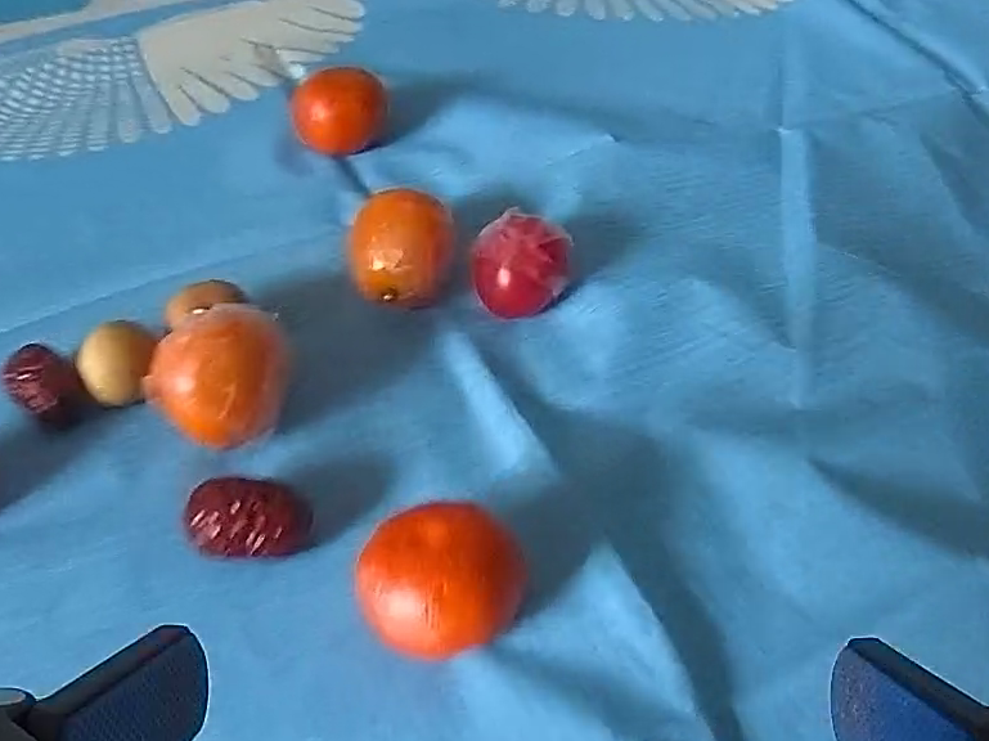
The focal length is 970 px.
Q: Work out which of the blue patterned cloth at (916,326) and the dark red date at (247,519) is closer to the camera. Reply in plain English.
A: The dark red date is the nearer one.
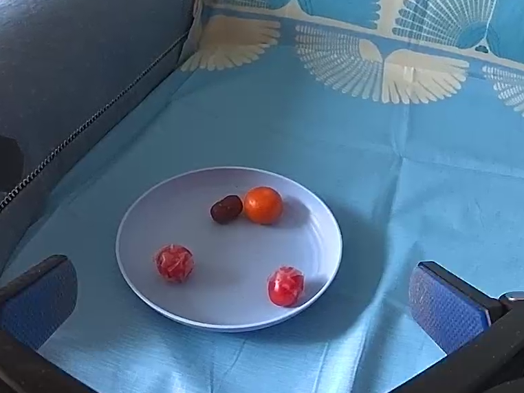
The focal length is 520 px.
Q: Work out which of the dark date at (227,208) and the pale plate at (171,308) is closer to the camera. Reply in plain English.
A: The pale plate is the nearer one.
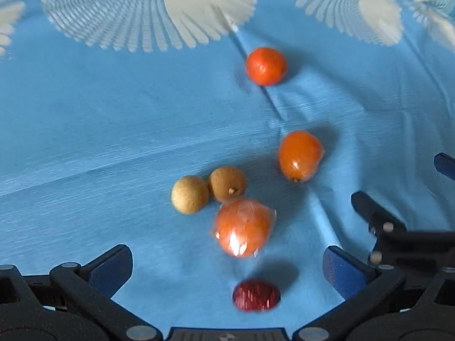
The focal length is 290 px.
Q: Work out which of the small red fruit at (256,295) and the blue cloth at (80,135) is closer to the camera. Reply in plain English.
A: The small red fruit is the nearer one.
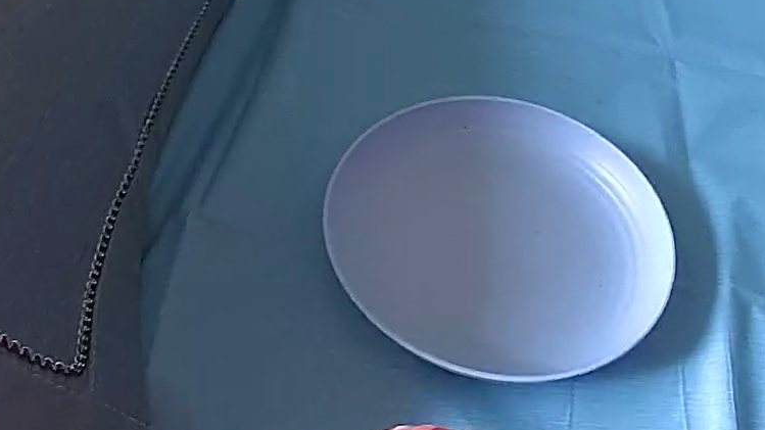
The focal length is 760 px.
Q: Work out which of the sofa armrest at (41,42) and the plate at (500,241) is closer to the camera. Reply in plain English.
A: The sofa armrest is the nearer one.
